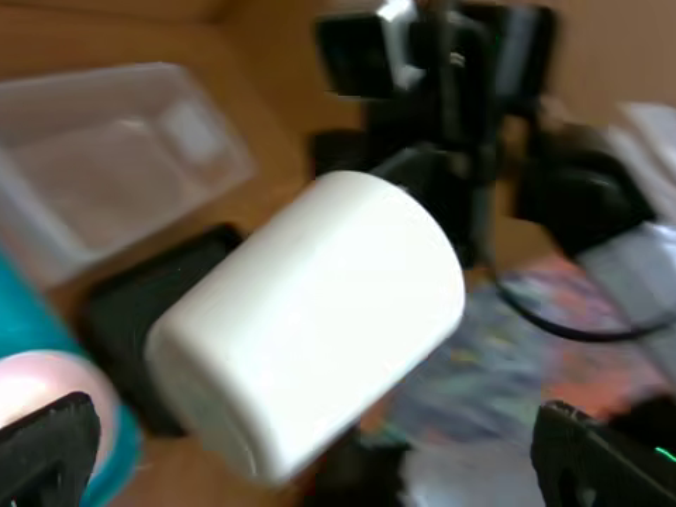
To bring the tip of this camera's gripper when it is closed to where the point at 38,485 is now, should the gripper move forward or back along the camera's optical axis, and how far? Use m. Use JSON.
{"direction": "back", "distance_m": 0.019}

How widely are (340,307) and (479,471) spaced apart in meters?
0.37

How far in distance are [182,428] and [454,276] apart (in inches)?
16.18

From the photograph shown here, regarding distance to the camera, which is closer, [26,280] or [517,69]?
[517,69]

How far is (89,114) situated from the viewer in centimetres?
56.7

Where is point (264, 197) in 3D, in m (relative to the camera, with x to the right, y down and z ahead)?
(-0.132, -0.099, 0.809)

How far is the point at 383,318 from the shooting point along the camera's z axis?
14.5 cm

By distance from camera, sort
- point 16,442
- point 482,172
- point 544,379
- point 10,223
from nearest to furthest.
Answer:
1. point 16,442
2. point 482,172
3. point 10,223
4. point 544,379

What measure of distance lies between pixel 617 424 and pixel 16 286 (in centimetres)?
55.6

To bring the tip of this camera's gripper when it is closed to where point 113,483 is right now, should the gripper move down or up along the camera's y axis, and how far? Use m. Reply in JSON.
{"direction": "down", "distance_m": 0.176}

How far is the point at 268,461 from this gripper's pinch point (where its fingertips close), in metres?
0.04

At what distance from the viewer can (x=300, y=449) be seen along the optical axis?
12.7 centimetres

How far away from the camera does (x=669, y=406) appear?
14.87 inches

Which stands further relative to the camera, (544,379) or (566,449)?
(544,379)

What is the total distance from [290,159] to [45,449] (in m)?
0.90

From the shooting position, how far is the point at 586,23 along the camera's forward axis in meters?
0.76

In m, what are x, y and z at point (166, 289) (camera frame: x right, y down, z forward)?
(-0.214, 0.045, 0.561)

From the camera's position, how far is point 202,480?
48.2cm

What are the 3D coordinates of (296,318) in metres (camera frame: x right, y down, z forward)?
(-0.012, 0.019, 0.132)

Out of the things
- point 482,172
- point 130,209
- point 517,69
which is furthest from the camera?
point 130,209

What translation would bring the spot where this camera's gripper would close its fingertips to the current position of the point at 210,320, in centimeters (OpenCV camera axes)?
(-3.0, -1.5, 3.2)

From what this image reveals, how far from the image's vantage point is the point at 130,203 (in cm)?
57.9

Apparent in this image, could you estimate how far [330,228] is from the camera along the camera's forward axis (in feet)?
0.48

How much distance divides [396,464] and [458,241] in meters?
0.35

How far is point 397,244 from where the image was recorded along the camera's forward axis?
151 mm

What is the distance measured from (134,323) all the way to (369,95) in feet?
1.33

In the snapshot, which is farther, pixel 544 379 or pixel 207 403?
pixel 544 379
